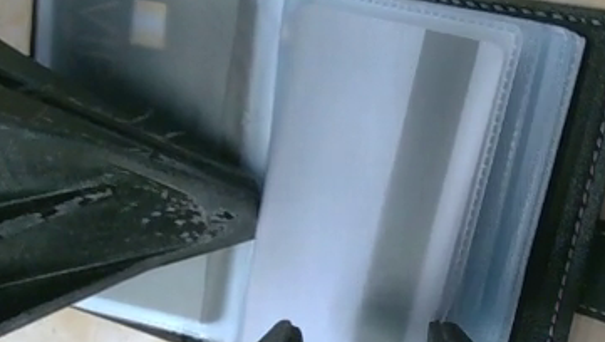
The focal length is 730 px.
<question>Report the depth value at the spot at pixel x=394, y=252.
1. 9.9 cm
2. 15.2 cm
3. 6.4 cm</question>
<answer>2. 15.2 cm</answer>
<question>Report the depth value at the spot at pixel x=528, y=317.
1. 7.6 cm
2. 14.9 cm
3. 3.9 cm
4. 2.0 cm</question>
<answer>2. 14.9 cm</answer>
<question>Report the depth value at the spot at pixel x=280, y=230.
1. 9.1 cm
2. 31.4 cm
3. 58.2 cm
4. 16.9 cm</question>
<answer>4. 16.9 cm</answer>
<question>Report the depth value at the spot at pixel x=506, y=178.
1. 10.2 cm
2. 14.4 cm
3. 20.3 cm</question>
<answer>2. 14.4 cm</answer>
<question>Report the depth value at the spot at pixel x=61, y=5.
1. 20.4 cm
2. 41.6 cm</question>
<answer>1. 20.4 cm</answer>
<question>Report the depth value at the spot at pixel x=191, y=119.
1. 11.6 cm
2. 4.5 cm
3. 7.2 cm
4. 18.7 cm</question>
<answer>4. 18.7 cm</answer>
